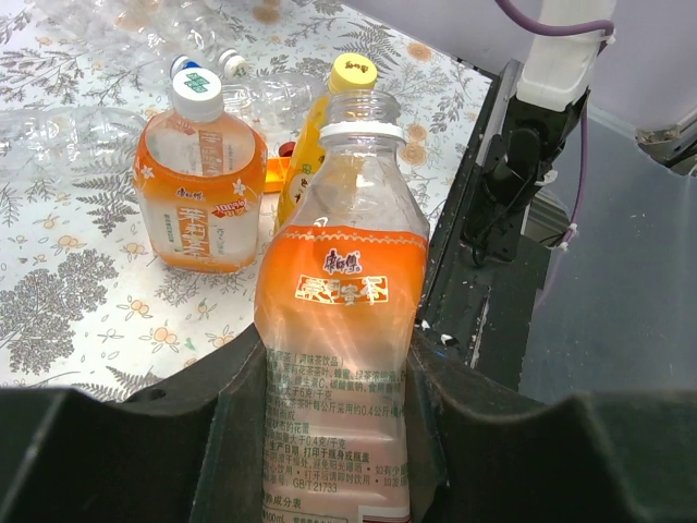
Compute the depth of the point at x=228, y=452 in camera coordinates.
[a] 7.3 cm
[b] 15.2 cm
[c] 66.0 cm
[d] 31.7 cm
a
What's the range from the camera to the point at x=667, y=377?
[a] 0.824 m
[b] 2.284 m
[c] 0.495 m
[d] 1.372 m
c
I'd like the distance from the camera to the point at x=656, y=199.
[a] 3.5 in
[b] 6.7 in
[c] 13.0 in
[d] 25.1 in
d
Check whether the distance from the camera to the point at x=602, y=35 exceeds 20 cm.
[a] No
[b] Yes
b
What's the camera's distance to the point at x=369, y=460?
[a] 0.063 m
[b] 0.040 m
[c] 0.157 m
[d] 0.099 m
d
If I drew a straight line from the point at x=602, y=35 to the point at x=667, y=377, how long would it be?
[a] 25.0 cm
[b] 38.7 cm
b
